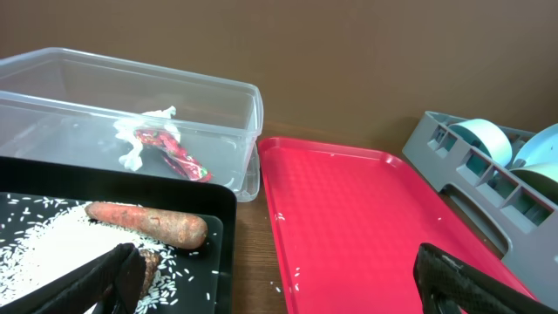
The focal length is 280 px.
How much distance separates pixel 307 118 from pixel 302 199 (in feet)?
0.876

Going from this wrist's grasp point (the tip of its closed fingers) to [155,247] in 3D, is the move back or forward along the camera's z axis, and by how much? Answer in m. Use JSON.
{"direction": "forward", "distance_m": 0.188}

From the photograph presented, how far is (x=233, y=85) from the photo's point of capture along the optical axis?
1.523 feet

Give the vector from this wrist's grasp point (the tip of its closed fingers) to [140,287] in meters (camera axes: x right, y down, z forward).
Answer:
(-0.046, 0.010, 0.000)

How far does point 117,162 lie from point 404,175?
0.479 m

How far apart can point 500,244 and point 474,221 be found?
0.179 feet

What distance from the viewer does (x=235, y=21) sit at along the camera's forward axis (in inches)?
20.41

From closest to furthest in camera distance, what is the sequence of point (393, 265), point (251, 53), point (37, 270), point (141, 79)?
point (37, 270)
point (393, 265)
point (141, 79)
point (251, 53)

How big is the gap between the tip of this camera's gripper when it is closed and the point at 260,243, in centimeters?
23.9

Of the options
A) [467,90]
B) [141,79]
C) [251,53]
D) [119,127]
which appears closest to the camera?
[119,127]

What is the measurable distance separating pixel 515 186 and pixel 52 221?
573 millimetres

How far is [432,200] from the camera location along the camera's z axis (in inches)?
18.63

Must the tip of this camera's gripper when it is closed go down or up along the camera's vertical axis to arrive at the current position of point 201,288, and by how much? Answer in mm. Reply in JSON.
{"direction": "down", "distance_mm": 86}

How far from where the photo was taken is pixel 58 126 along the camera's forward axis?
301mm

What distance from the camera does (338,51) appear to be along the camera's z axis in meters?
0.558

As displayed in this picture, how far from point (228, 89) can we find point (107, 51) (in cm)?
26.0

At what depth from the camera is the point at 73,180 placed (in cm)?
30.5

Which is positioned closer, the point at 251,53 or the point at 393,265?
the point at 393,265

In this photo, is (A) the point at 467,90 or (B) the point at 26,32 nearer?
(B) the point at 26,32

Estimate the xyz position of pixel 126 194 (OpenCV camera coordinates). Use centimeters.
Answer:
(-17.4, 4.2, 32.1)

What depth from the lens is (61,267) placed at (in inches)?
9.62

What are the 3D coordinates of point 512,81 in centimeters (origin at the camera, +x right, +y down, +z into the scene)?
(51.2, -16.8, 61.6)

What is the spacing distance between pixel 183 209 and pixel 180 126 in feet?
0.327

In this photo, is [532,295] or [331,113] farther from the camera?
[331,113]

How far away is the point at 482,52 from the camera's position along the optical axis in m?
0.578

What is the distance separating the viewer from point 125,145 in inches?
12.75

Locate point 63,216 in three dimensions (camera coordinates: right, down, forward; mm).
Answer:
(-224, 61, 290)
